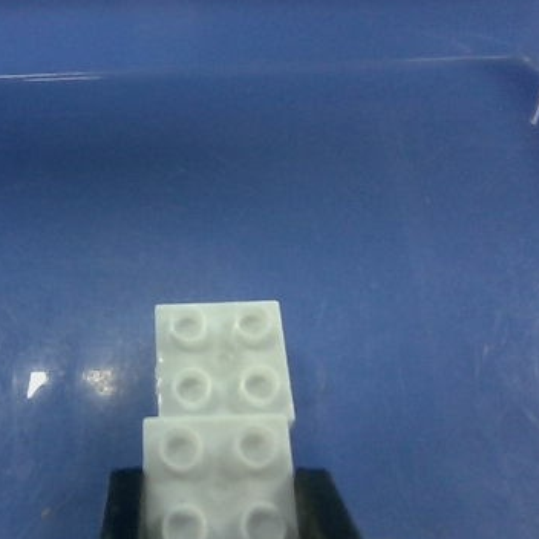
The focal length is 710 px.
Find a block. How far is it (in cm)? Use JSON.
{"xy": [219, 349], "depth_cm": 17.1}
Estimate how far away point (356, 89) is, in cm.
24.6
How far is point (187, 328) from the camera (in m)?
0.173
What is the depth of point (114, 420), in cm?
18.5
